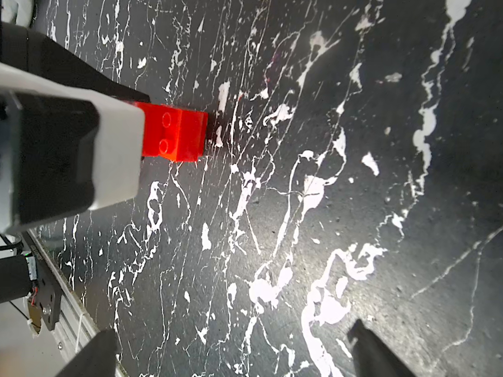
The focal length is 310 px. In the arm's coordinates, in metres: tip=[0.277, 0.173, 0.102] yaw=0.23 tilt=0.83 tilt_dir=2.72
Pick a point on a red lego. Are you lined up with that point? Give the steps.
Red lego: pixel (175, 128)
Going straight down, the gripper lands at: (353, 273)
Error right in the image ≈ -0.099 m
Error up in the image ≈ 0.076 m
Image right, in the arm's axes = (cos(yaw), sin(yaw)) = (cos(0.23), sin(0.23)) = (0.974, 0.228)
Image up, in the arm's axes = (-sin(yaw), cos(yaw)) = (-0.228, 0.974)
Move = error right × image right + error up × image up = -0.099 × (0.974, 0.228) + 0.076 × (-0.228, 0.974) = (-0.114, 0.051) m
Target = tip + move = (0.277, 0.173) + (-0.114, 0.051) = (0.163, 0.224) m
Distance to move = √((-0.114)² + 0.051²) = 0.125 m
Lined up (within 0.02 m)? 0.125 ≥ 0.02, so no
